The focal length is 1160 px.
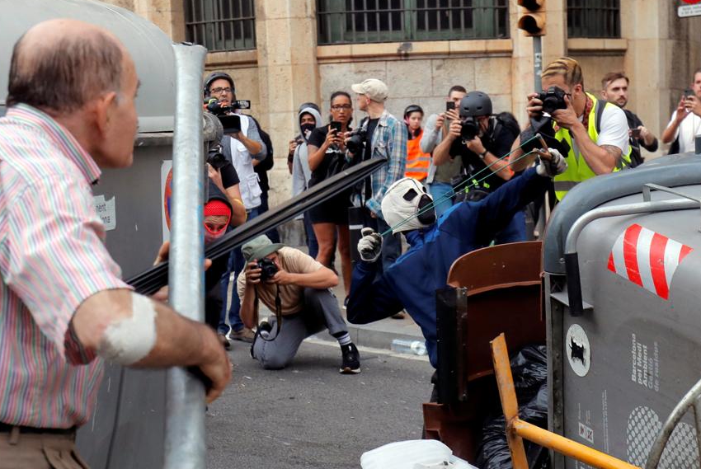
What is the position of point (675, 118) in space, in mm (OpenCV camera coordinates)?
(2372, -849, 8382)

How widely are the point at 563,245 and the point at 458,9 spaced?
1089cm

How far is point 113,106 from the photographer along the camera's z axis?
2.03 metres

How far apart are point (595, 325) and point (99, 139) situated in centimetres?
177

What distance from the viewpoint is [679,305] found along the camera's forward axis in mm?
2888

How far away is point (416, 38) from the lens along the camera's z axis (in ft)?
46.0

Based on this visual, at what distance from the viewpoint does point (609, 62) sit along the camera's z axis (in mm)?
14680

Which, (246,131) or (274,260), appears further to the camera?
(246,131)

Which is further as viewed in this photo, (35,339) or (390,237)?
(390,237)

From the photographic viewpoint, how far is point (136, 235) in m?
3.46

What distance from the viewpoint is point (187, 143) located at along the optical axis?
2.14 m

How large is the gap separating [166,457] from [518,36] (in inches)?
492

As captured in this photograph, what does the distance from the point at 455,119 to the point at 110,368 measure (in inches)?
198

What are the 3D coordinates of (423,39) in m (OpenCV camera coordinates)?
(0.88, -2.34, 14.00)

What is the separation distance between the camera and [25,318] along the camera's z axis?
1.93 meters

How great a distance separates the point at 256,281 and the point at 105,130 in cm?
548

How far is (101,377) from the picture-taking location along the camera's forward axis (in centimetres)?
213

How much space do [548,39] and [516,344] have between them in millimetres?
10042

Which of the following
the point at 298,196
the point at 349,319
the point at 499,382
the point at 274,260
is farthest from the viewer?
the point at 274,260

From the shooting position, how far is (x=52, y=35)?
6.53ft

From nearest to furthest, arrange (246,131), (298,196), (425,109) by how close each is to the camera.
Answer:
(298,196) → (246,131) → (425,109)

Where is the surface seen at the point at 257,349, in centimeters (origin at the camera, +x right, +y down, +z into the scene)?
(-60, 74, 750)
